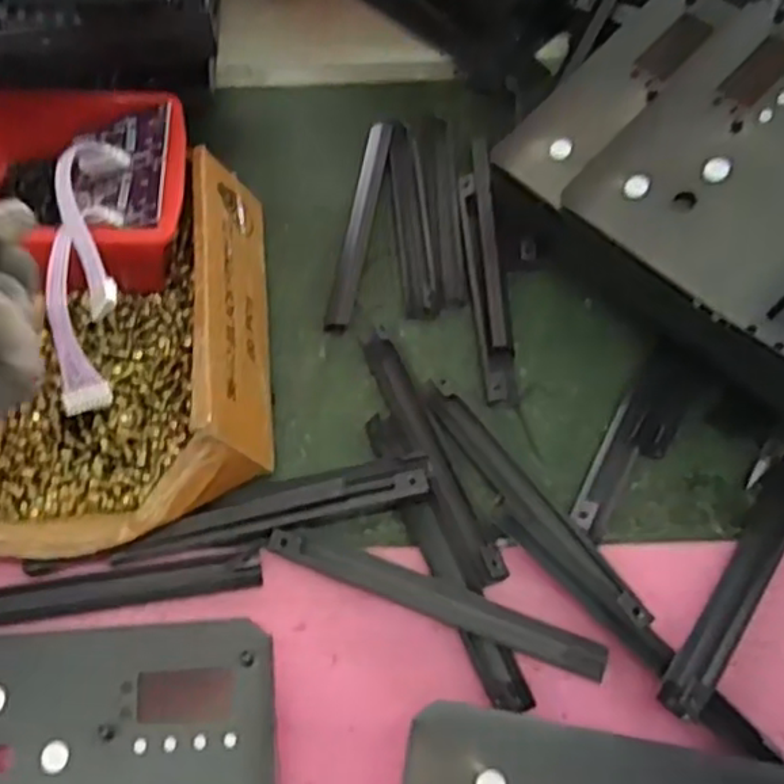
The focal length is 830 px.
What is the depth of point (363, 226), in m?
0.468
